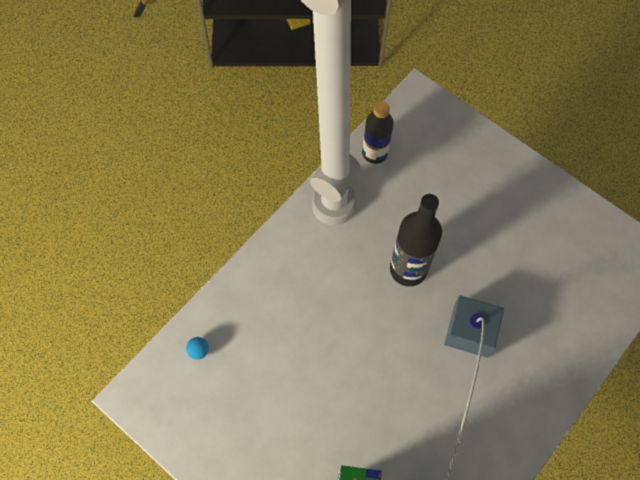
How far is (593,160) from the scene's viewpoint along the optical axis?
244.2 centimetres

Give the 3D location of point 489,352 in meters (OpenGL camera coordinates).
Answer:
(0.315, -0.209, -1.473)

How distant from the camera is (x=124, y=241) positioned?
91.01 inches

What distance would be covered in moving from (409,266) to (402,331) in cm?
13.9

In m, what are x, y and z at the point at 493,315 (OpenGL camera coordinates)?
(0.322, -0.140, -1.471)

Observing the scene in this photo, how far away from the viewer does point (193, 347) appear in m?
1.46

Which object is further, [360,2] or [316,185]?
[360,2]

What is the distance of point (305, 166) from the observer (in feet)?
7.94

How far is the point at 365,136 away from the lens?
1.60 metres

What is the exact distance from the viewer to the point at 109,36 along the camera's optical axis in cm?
260.2

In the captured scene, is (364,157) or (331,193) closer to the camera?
(331,193)

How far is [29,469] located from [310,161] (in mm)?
1166

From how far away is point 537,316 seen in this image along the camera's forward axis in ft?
5.06

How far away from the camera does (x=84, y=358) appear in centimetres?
217.1

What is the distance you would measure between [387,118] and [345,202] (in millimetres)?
185

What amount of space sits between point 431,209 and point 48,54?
1.75m

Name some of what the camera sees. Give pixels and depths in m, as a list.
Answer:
- bottle (377,134): 1.563 m
